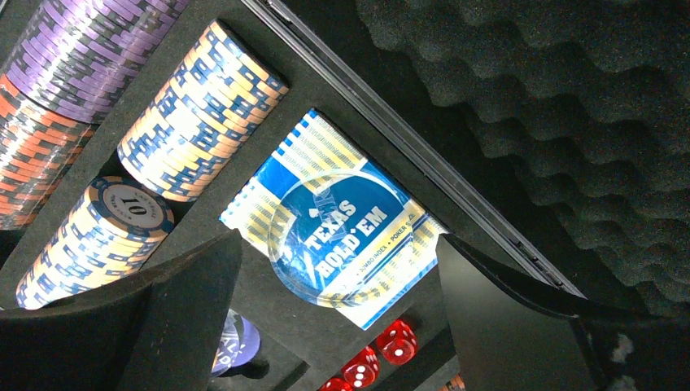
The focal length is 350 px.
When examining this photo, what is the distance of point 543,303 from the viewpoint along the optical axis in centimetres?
7.3

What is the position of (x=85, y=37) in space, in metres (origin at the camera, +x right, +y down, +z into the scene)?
(-0.099, -0.058, 0.129)

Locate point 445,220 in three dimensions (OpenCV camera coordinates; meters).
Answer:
(0.045, 0.013, 0.170)

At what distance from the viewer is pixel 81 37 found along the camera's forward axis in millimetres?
129

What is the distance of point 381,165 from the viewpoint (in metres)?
0.161

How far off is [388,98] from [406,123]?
0.50 inches

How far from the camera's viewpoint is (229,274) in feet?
0.438

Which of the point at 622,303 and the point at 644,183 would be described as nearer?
the point at 644,183

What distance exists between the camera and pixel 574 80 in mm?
107

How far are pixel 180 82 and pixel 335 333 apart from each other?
5.51 inches

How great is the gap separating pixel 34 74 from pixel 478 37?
0.534 ft

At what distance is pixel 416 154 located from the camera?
15.9 cm

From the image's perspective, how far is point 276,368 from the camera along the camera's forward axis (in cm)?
20.9

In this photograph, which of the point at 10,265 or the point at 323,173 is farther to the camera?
the point at 10,265

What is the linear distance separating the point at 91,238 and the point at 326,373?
134 mm

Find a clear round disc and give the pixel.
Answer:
[342,236]

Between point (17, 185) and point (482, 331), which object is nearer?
point (482, 331)

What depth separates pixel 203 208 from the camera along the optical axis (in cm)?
16.5
